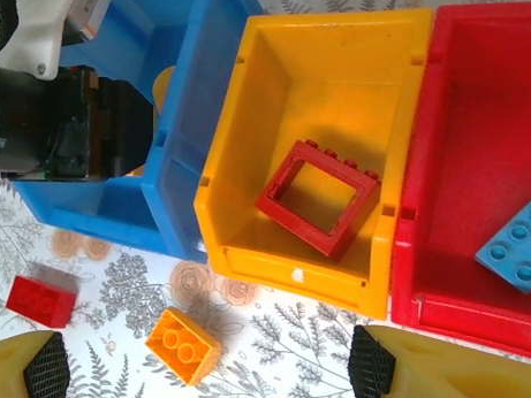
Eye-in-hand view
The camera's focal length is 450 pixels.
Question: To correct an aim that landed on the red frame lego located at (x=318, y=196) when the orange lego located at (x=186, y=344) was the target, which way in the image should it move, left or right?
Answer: left

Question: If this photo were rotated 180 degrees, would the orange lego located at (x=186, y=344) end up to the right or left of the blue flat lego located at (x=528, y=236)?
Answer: right

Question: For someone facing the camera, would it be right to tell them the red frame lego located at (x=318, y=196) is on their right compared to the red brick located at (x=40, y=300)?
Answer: no

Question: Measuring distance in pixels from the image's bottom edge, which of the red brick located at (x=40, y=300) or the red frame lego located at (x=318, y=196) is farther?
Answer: the red frame lego

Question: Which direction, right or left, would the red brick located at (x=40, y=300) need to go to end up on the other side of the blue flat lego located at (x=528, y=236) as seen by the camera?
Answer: right

